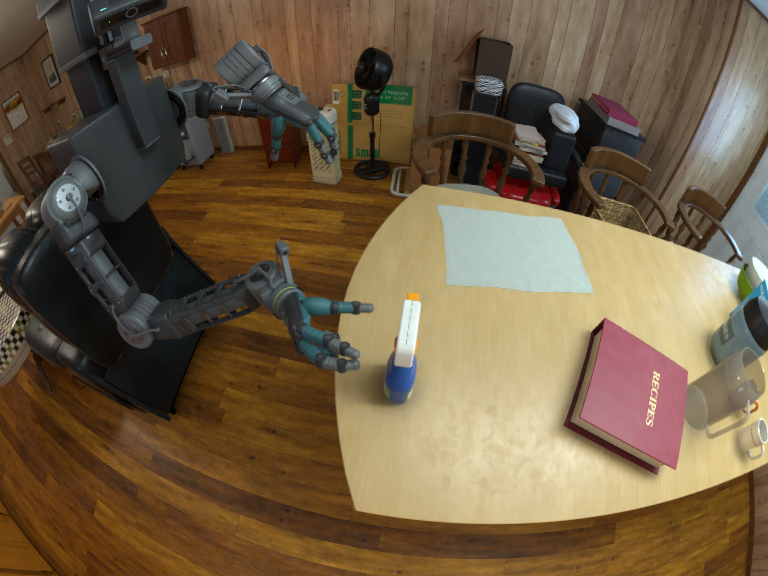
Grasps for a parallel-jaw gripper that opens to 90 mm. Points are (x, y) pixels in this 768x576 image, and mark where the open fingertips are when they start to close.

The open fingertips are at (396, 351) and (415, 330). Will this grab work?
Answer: No

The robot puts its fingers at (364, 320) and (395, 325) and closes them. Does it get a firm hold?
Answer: No

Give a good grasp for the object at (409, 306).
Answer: [[391, 330], [423, 334]]

